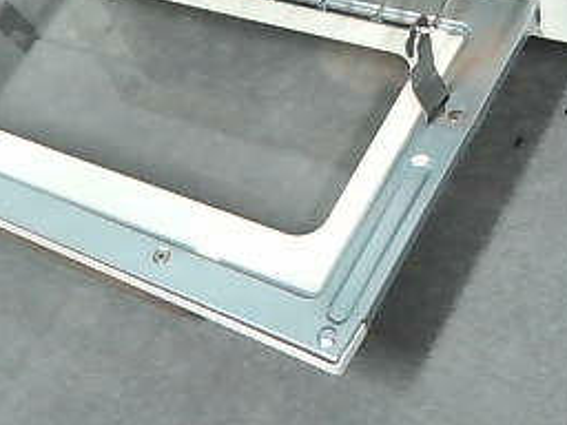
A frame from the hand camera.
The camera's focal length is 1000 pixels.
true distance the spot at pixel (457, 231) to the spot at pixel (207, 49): 15.9 cm.
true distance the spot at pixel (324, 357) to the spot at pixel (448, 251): 8.2 cm.
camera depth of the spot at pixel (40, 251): 44.4 cm.
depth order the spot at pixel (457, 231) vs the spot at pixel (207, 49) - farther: The spot at pixel (207, 49).
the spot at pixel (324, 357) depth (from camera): 33.4 cm.
